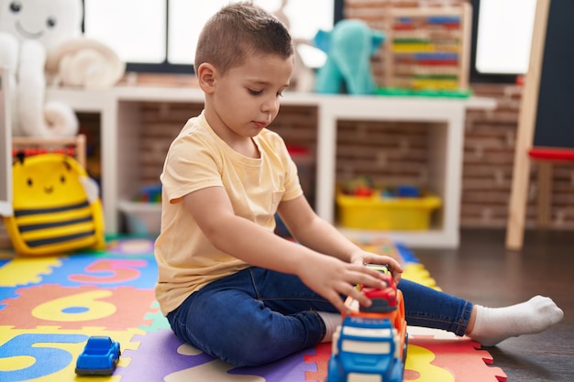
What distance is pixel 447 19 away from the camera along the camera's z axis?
7.80 ft

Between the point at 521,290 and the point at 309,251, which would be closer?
the point at 309,251

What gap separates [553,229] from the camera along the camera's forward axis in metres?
2.49

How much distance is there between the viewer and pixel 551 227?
8.28 ft

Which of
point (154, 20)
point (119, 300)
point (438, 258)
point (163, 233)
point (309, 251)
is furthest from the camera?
point (154, 20)

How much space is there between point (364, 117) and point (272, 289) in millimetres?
1074

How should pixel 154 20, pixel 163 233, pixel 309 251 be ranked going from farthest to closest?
pixel 154 20 > pixel 163 233 > pixel 309 251

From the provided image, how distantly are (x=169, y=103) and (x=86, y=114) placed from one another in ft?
1.03

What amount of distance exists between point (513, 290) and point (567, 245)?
2.38ft

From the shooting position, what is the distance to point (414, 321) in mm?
1136

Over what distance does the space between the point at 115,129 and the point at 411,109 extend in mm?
955

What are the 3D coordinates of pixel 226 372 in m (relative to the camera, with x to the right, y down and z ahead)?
(-0.09, 0.28, 1.01)

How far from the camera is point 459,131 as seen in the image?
208 centimetres

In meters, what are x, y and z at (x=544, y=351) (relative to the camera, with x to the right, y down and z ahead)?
(0.46, 0.28, 1.16)

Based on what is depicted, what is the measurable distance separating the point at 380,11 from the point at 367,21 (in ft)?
0.20

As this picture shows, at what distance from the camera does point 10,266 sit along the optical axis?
67.0 inches

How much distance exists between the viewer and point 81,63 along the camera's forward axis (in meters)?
2.10

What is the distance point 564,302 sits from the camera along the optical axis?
147cm

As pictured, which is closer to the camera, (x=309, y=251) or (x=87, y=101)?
(x=309, y=251)

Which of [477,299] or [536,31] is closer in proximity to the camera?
[477,299]

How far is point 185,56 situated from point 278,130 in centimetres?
47

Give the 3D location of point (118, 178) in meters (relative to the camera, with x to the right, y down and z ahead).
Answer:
(-0.56, -0.04, 2.18)

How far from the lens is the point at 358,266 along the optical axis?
0.90 m
